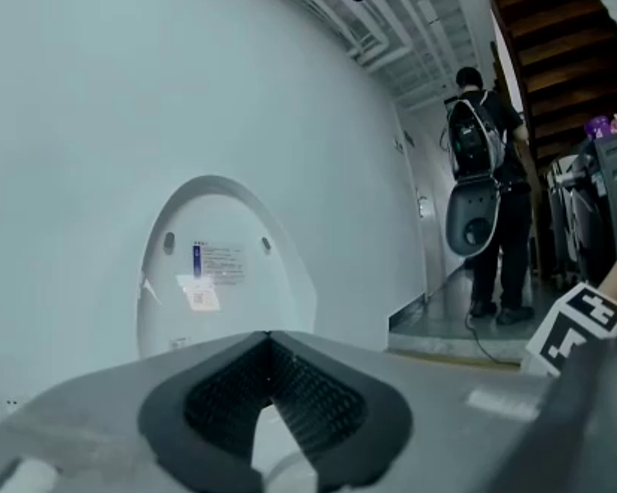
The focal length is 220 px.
Is the gap between the camera and the spot at [269, 312] smaller than 820 mm? True or false?
=> true
Is the gap between the camera and the raised lid near [210, 279] smaller than 340 mm? True or false?
=> false
Is the gap between the camera and the spot at [239, 188] smaller than 300 mm? True or false?
=> false
Is the gap between the camera and the spot at [395, 87] smaller than 6000 mm? True or false?
=> true
